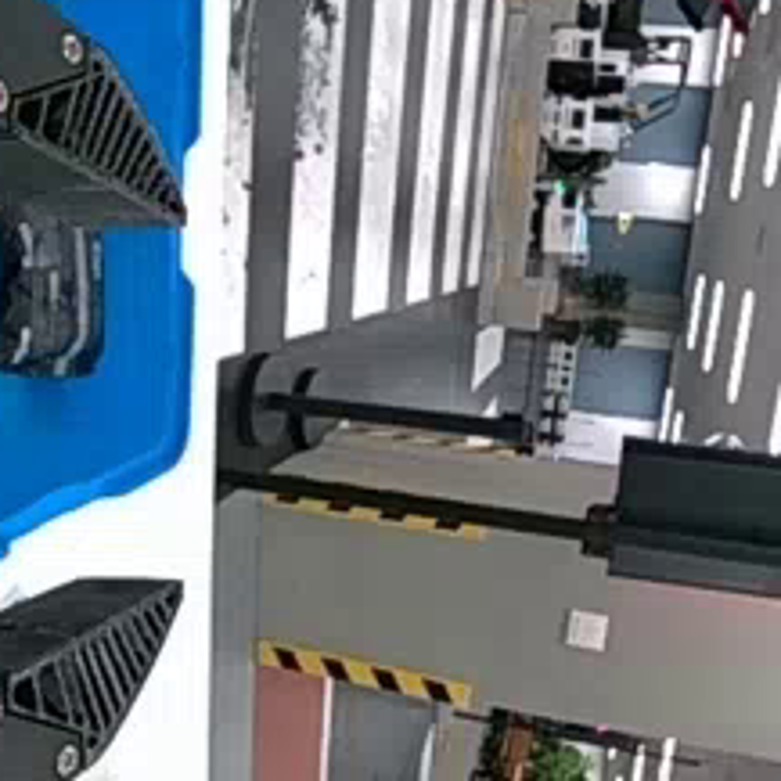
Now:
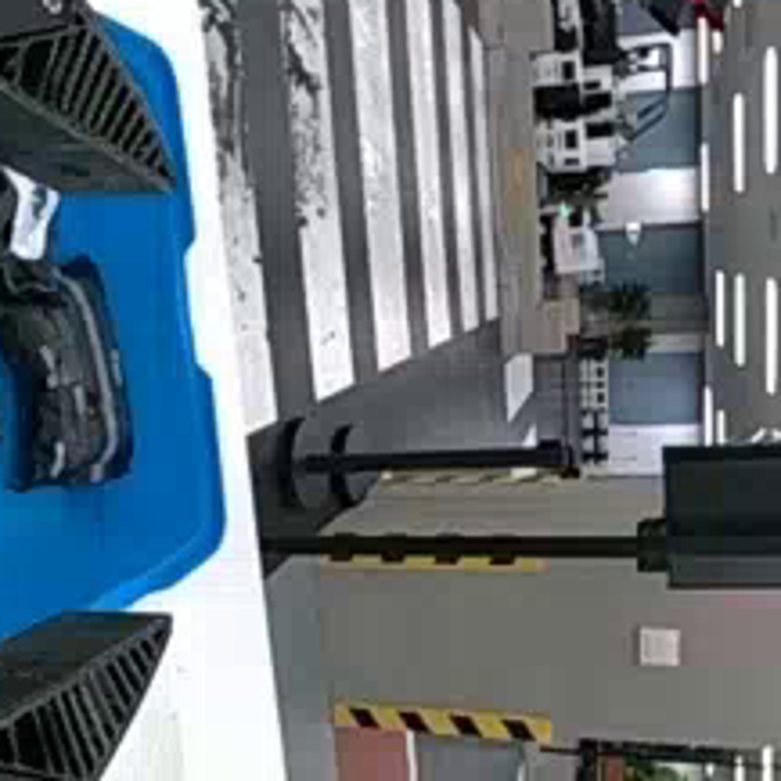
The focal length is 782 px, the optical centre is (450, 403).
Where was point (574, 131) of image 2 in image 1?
[582, 111]
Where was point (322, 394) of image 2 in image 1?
[292, 333]
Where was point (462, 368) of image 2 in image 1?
[434, 330]
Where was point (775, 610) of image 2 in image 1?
[704, 610]
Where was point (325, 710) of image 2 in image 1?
[249, 646]
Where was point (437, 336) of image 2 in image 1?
[415, 294]
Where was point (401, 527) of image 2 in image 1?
[351, 477]
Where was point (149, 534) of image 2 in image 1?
[107, 438]
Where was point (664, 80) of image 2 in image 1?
[679, 75]
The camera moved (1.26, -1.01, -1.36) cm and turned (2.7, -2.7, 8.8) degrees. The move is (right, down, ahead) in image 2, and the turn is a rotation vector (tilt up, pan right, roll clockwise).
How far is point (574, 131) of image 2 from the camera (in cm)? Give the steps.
In image 1: (582, 111)
Lens distortion: small
With the camera's turn undone = (582, 111) rotated by (-2.7, 2.7, -8.8) degrees = (574, 131)
Disparity in x = 574 − 574 = 0 px, too small to triangulate
Depth ≈ 944.0 cm
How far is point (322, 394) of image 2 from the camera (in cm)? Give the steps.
In image 1: (292, 333)
Lens distortion: small
With the camera's turn undone = (292, 333) rotated by (-2.7, 2.7, -8.8) degrees = (324, 392)
Disparity in x = 324 − 322 = 2 px, too small to triangulate
Depth ≈ 289.6 cm
